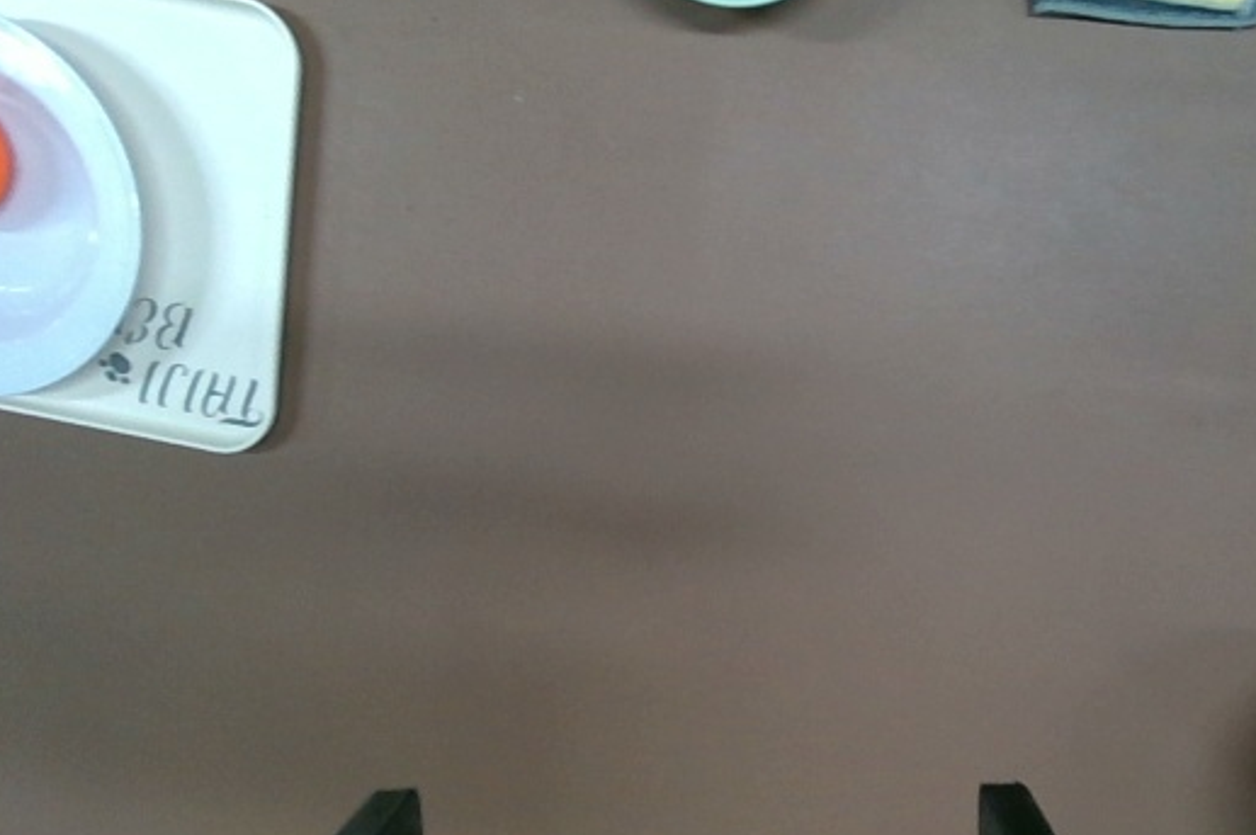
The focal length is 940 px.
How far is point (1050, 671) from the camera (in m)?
0.576
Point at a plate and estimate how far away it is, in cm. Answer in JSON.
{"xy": [61, 241], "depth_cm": 56.4}
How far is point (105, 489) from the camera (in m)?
0.598
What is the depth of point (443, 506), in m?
0.584
